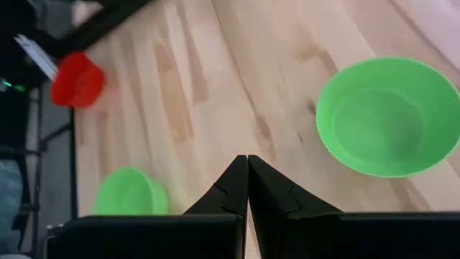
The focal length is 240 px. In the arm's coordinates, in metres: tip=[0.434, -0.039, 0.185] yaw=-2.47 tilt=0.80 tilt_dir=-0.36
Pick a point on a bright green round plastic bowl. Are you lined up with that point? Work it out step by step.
Bright green round plastic bowl: at (389, 107)
Going straight down, the gripper lands at: (315, 188)
Error right in the image ≈ 0.087 m
Error up in the image ≈ 0.084 m
Image right, in the arm's axes = (cos(yaw), sin(yaw)) = (cos(-2.47), sin(-2.47)) = (-0.783, -0.622)
Image up, in the arm's axes = (-sin(yaw), cos(yaw)) = (0.622, -0.783)
Move = error right * image right + error up * image up = 0.087 * (-0.783, -0.622) + 0.084 * (0.622, -0.783) = (-0.016, -0.120) m
Target = tip + move = (0.434, -0.039) + (-0.016, -0.120) = (0.418, -0.159) m
Length of the move = sqrt((-0.016)^2 + (-0.120)^2) = 0.121 m
Lined up (within 0.02 m)? 0.121 >= 0.02, so no
